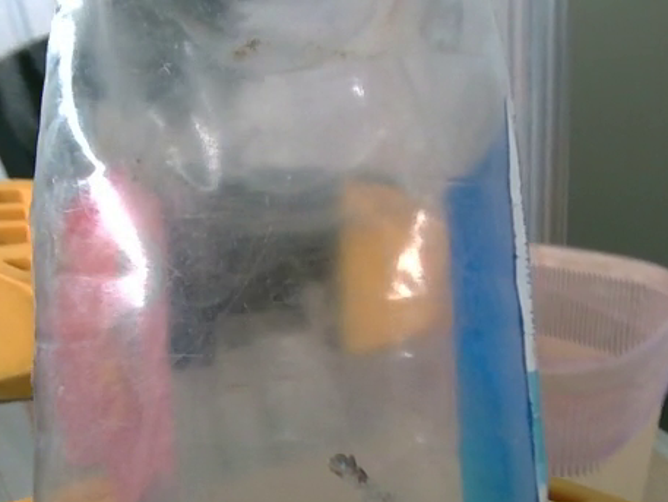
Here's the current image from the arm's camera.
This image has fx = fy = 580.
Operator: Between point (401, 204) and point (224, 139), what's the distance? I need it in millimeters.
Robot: That's roughly 22 mm.
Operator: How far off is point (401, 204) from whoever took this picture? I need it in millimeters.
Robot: The depth is 66 mm.
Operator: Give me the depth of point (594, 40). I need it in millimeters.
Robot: Around 2156 mm.
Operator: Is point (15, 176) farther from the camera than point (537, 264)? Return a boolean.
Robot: false
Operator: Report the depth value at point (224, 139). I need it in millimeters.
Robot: 67 mm or so.
